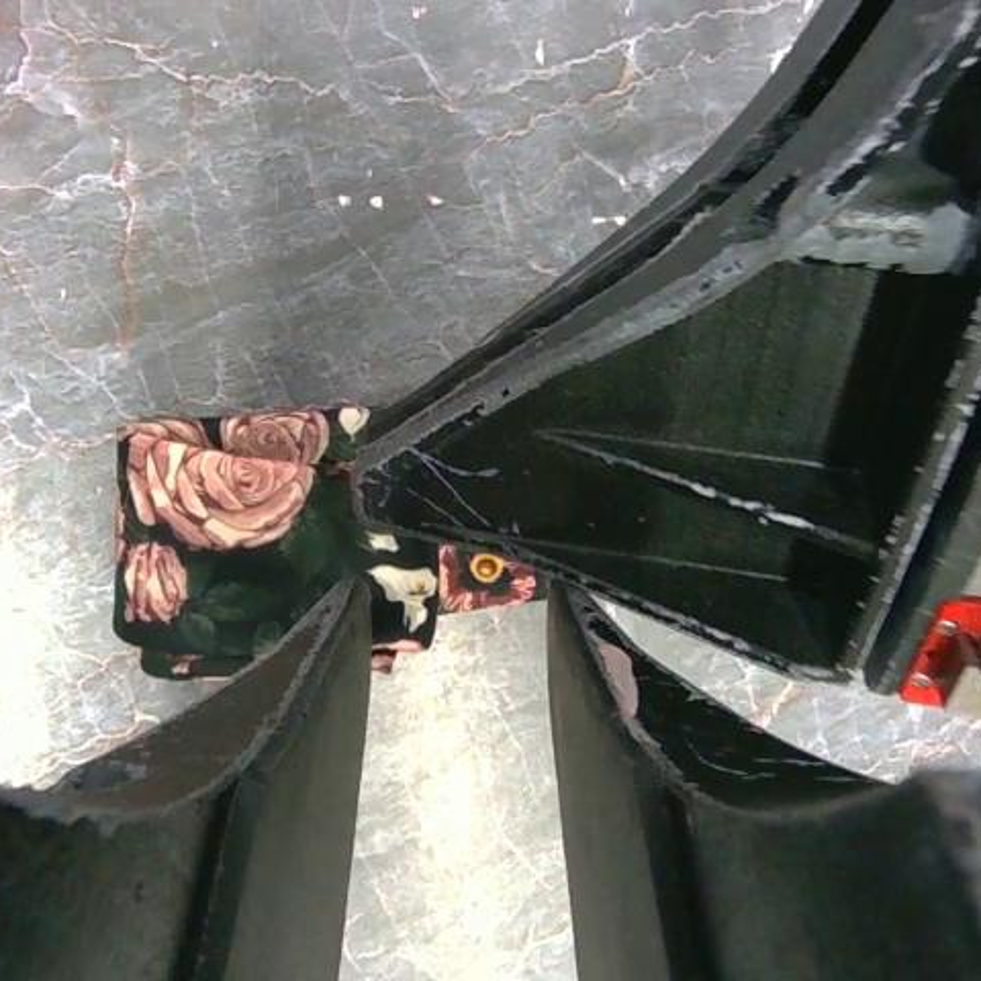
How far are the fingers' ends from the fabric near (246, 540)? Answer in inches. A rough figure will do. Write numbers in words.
Two inches.
